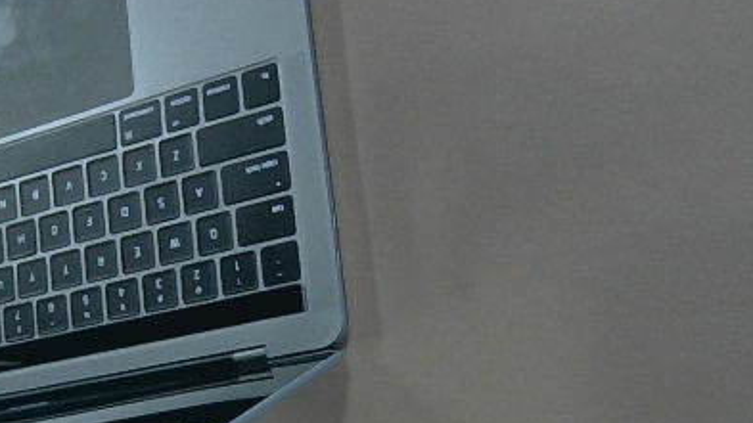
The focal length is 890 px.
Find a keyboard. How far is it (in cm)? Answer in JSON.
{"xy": [127, 226], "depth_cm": 37.8}
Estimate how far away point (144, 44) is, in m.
0.38
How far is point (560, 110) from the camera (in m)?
0.32
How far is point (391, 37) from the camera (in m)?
0.35
